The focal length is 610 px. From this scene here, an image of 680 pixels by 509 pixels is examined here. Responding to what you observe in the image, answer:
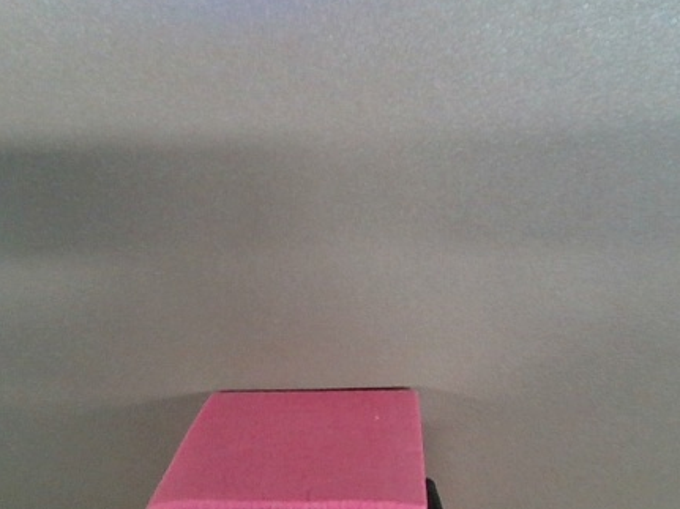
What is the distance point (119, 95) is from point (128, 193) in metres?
0.03

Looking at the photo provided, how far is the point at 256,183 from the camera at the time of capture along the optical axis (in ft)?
0.53

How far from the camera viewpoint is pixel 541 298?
0.17 meters

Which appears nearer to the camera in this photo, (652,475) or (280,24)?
(280,24)

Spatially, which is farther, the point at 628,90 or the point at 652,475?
the point at 652,475

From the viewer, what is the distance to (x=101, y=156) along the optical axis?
6.34 inches

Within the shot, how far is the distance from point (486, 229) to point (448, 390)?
0.05m

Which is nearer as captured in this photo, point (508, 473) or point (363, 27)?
point (363, 27)

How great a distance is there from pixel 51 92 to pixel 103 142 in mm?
18

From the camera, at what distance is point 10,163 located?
0.16 meters

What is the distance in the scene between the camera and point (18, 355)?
17.7cm

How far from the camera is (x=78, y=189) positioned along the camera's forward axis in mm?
164

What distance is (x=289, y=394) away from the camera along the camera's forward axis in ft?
0.57

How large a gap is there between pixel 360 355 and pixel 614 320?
2.81 inches

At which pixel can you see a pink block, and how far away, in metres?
(289, 494), 0.121 metres

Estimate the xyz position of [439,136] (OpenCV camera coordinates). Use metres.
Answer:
(0.025, -0.030, 0.157)

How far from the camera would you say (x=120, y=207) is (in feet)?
0.54

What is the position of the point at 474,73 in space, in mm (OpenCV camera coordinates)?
(33, -45, 153)
